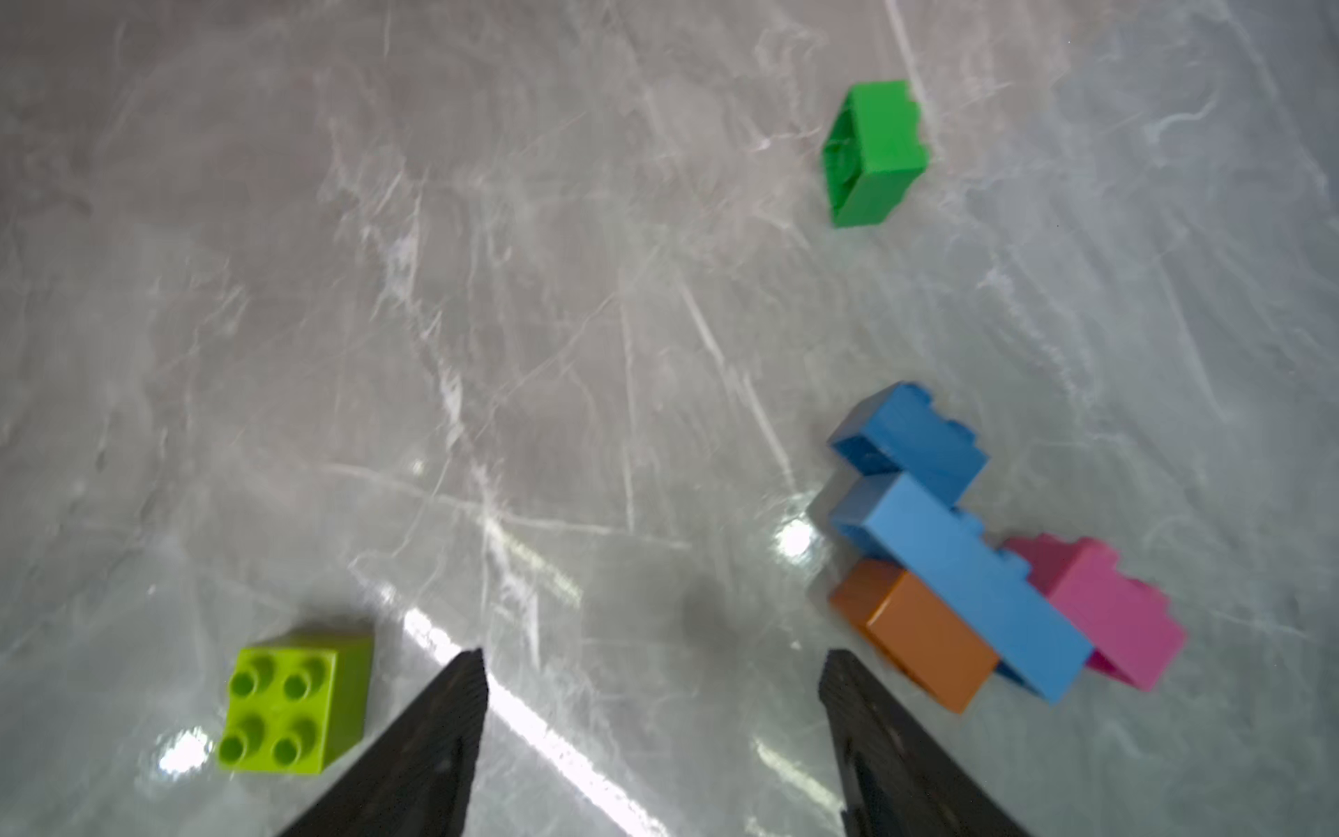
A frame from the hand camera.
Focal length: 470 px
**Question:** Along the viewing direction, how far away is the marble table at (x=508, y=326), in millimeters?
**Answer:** ~180 millimeters

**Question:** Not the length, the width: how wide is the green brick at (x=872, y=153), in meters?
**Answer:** ~0.039 meters

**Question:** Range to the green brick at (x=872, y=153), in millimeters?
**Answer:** ~154 millimeters

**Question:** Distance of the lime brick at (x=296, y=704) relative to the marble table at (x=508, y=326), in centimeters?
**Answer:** ~13.0 centimeters

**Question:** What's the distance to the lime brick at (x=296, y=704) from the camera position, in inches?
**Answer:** ~5.5 inches

